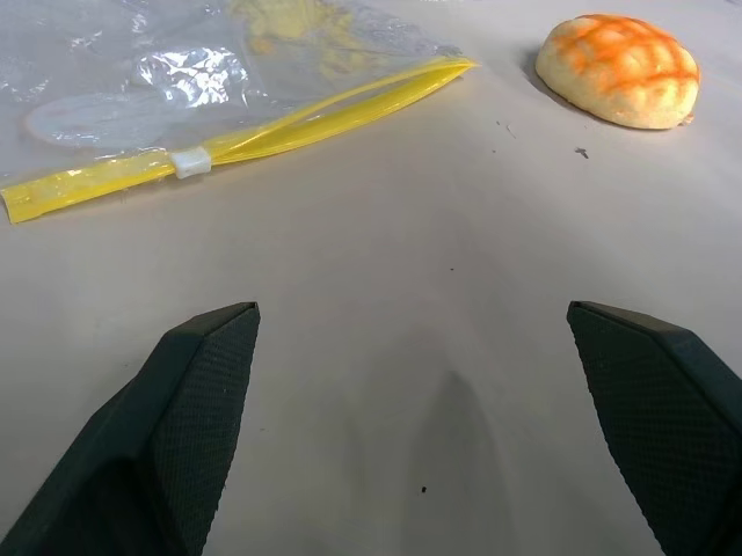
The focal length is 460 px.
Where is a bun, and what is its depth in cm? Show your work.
Position in the image: (617, 66)
Opposite edges: (544, 44), (696, 94)
Size in pixels = sqrt((696 - 544)^2 + (94 - 44)^2) = 160 px
True size ≈ 8.6 cm
Distance from the camera = focal length * true size / size in pixels = 460 * 8.6 / 160 = 24.7 cm
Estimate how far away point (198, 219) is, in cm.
15.1
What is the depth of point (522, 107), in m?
0.251
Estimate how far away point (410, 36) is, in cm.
27.2
